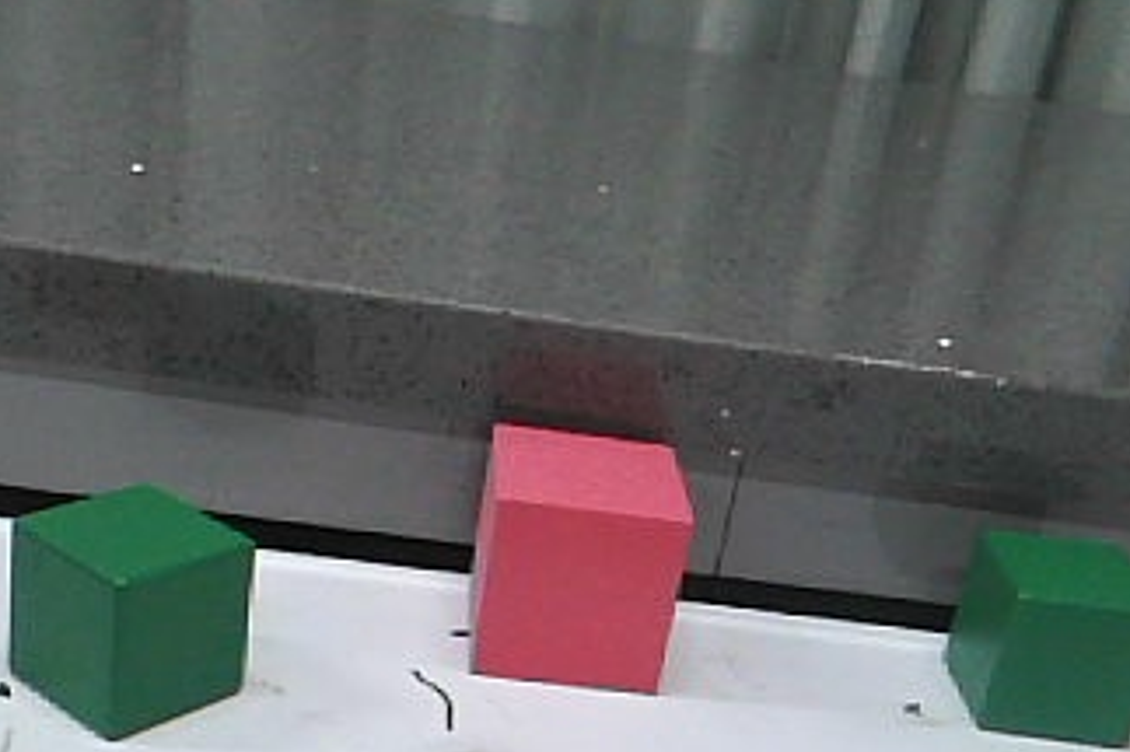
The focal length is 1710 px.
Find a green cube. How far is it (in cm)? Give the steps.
Position in the image: (131, 589)
Edges: (132, 487), (132, 732)
Apparent size = 732 − 487 = 245 px
Physical size ≈ 7.0 cm
Depth = focal length × physical size ÷ apparent size = 1710 × 7.0 ÷ 245 = 48.9 cm
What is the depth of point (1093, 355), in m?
0.596
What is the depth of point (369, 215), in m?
0.629
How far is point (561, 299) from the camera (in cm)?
57.0
